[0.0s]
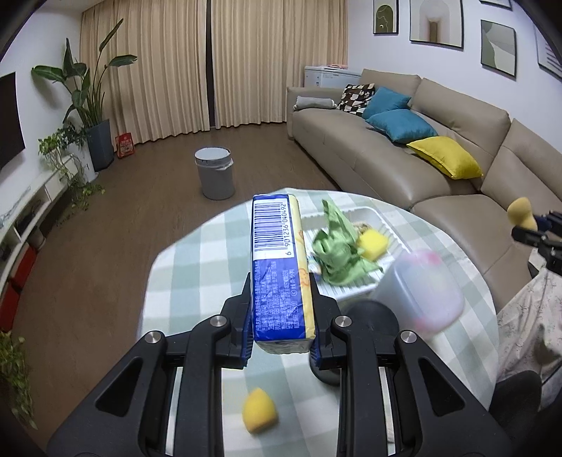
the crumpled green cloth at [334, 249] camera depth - 317 millimetres.
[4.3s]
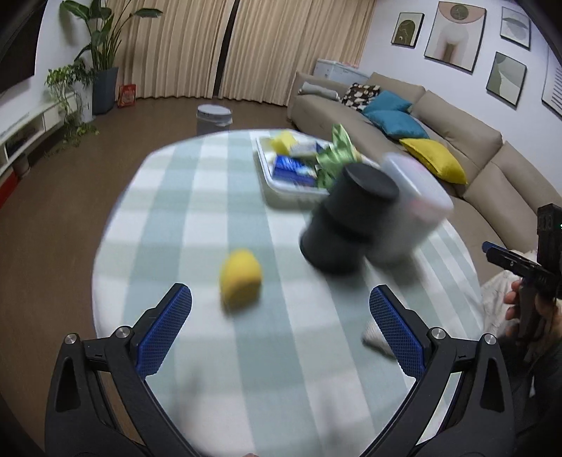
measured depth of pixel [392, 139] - 1184 millimetres.
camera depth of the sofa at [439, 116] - 1092 millimetres.
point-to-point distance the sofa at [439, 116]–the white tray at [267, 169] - 1559 millimetres.
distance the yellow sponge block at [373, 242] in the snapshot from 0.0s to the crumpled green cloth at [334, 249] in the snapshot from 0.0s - 112 millimetres.
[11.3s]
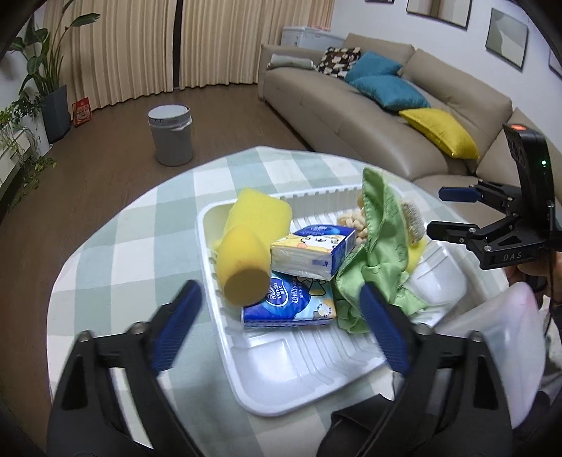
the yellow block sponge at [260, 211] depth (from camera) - 186 millimetres.
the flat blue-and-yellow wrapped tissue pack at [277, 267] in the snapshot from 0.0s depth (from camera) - 88 millimetres.
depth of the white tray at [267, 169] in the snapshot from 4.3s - 319 millimetres.
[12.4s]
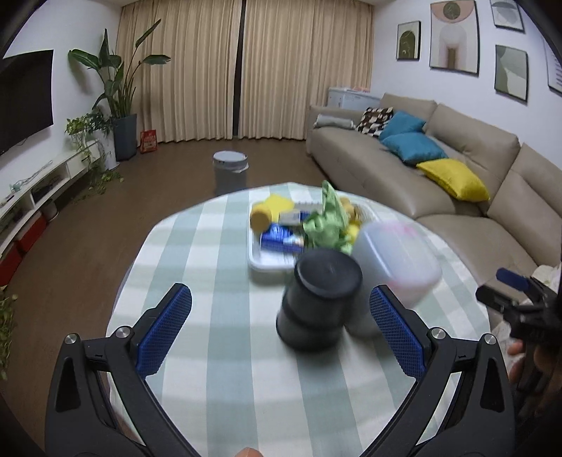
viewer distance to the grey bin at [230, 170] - 1247 millimetres.
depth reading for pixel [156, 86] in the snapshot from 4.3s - 2024 millimetres.
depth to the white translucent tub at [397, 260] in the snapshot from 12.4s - 200 millimetres.
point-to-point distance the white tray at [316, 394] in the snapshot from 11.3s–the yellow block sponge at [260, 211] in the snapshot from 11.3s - 152 millimetres.
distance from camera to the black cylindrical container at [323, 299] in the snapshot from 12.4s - 176 millimetres.
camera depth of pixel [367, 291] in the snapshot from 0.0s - 294 millimetres.
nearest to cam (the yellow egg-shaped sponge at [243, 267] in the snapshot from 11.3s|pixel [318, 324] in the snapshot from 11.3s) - The yellow egg-shaped sponge at [243, 267] in the snapshot from 11.3s.
